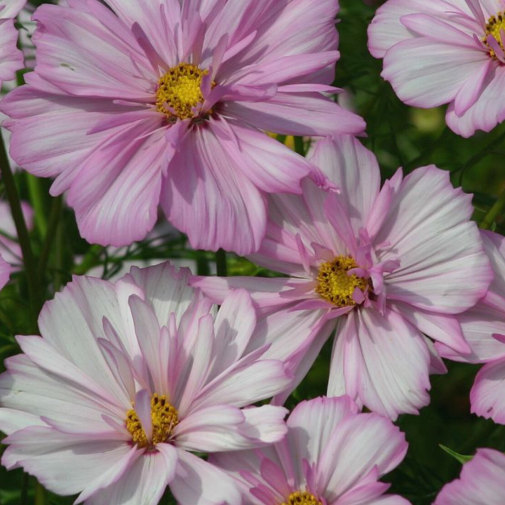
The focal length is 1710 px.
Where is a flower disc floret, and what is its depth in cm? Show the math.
Pixel: (158, 422)
Opposite edges: (133, 440), (172, 405)
Apparent size = sqrt((172 - 133)**2 + (440 - 405)**2) = 52 px
True size ~ 1.2 cm
Distance from the camera = focal length * true size / apparent size = 1710 * 1.2 / 52 = 39.5 cm
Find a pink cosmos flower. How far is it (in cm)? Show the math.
Pixel: (177, 100)
Opposite edges: (11, 138), (337, 57)
Apparent size = sqrt((337 - 11)**2 + (138 - 57)**2) = 336 px
True size ~ 7.8 cm
Distance from the camera = focal length * true size / apparent size = 1710 * 7.8 / 336 = 39.7 cm
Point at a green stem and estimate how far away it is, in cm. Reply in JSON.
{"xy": [15, 209], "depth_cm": 43.8}
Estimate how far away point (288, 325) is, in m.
0.396
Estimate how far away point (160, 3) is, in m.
0.407
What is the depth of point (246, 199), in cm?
38.9
